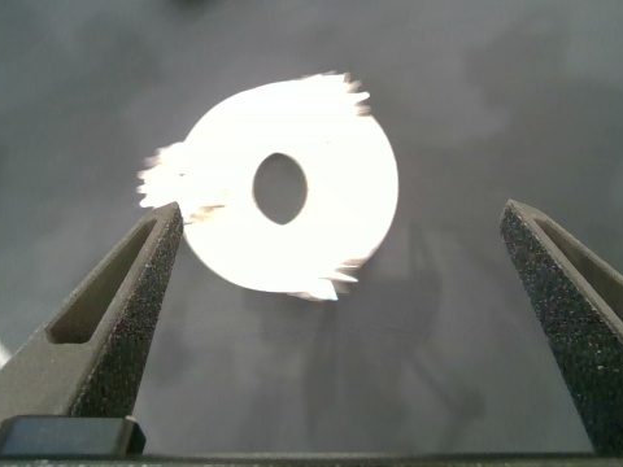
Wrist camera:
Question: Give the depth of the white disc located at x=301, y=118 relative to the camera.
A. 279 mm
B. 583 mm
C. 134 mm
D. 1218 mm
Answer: A

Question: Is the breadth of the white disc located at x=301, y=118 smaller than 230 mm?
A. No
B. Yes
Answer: B

